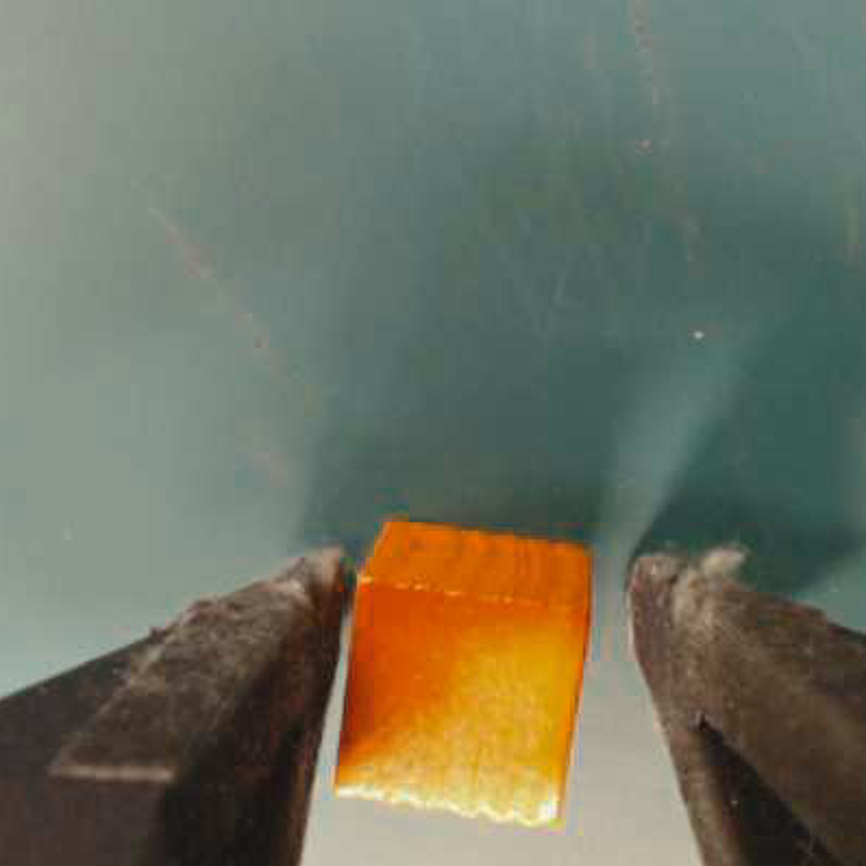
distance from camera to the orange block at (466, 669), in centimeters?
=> 14.7
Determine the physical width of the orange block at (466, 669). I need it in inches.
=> 1.1
